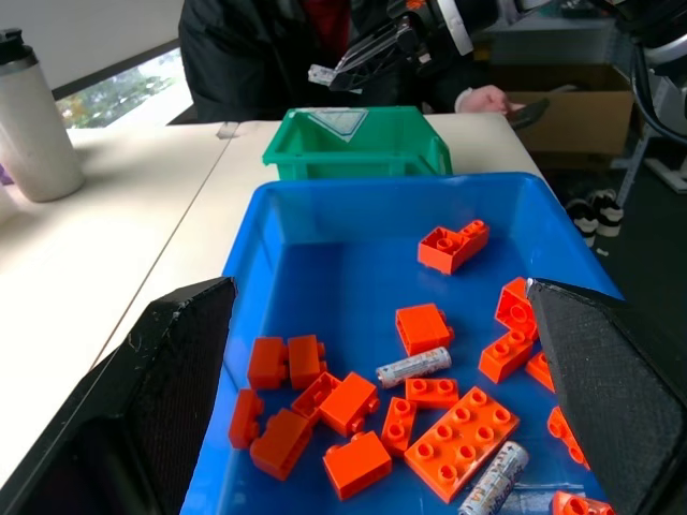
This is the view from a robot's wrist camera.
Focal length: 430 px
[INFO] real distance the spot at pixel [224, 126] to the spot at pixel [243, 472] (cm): 53
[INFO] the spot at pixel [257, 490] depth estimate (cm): 21
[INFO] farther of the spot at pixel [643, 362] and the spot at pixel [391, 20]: spot at pixel [391, 20]
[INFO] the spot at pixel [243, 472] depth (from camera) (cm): 22
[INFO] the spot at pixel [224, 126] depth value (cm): 62
